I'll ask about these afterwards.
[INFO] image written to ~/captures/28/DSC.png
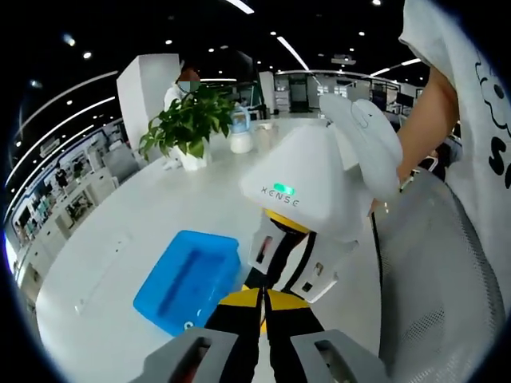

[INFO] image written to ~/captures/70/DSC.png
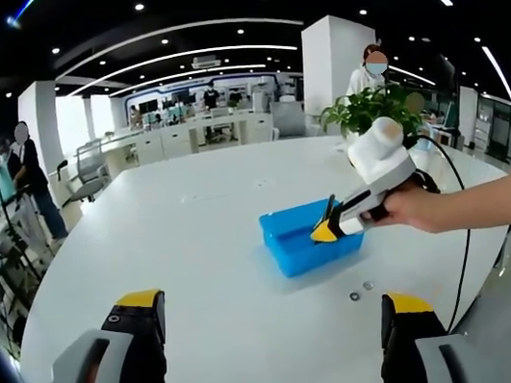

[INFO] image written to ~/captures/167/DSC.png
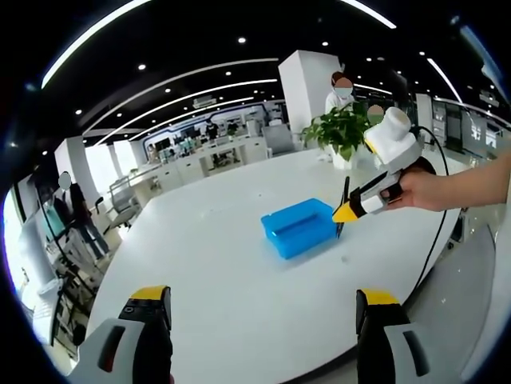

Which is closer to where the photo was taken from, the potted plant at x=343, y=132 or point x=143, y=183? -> The potted plant at x=343, y=132
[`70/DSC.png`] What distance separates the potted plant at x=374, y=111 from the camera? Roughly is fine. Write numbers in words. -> Fifty-five centimetres
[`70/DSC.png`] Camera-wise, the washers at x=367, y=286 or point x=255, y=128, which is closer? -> The washers at x=367, y=286
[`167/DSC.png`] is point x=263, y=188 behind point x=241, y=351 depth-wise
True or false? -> True
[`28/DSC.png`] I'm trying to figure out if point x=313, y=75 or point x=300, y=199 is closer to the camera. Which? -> Point x=300, y=199
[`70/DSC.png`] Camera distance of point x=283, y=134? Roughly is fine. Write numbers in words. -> Two hundred sixty-five centimetres
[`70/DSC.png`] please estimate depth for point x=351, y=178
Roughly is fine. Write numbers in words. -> Sixty-two centimetres
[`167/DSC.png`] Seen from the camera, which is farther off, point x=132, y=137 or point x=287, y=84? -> Point x=132, y=137
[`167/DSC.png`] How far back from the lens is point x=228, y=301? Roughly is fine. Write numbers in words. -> Twenty-eight centimetres
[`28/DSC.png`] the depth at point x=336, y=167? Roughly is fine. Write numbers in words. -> Six centimetres
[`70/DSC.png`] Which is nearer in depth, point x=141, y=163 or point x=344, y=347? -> Point x=344, y=347
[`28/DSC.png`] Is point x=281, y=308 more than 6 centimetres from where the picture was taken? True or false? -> True
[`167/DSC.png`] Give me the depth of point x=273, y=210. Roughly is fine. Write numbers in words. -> Fifty-five centimetres
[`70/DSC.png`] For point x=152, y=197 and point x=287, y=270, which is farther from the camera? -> Point x=152, y=197
